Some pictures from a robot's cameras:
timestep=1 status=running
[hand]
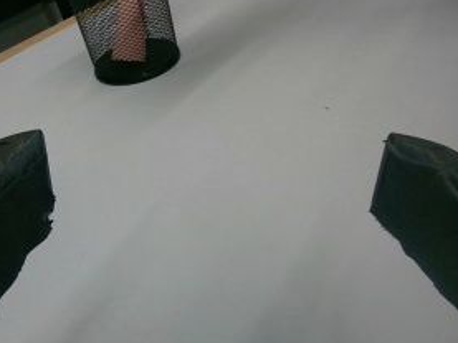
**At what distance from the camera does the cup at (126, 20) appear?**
10.8 in

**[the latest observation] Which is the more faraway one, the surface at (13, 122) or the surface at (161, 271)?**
the surface at (13, 122)

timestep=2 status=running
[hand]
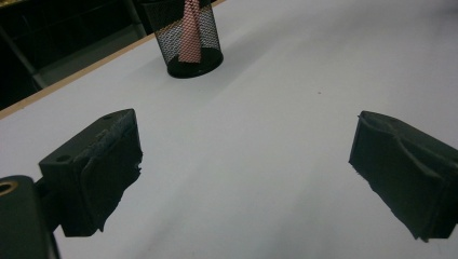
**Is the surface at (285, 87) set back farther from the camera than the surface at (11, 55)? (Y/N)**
N

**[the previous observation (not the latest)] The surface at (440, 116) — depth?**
9.0 in

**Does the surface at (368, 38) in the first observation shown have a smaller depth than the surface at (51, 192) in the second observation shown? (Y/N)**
N

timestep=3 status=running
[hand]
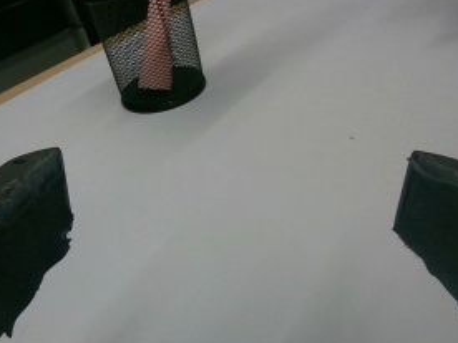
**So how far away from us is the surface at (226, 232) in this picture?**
7.7 in

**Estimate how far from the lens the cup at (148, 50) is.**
11.3 in

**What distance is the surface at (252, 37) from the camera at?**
16.8 in

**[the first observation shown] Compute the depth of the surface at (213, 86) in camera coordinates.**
11.3 in

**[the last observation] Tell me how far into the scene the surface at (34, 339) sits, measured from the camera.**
6.3 in

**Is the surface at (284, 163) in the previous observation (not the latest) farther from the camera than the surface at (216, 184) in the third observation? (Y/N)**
N

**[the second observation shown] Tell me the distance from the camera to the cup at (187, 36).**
11.2 in

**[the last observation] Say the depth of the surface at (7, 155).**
12.0 in

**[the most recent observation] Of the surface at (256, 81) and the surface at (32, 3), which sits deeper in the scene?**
the surface at (32, 3)

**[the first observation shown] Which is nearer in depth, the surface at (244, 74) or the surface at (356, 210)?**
the surface at (356, 210)

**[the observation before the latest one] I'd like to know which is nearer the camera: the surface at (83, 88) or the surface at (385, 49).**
the surface at (385, 49)

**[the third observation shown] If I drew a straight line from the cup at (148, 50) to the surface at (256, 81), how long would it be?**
4.0 in

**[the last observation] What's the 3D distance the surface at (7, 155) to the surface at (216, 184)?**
8.0 in

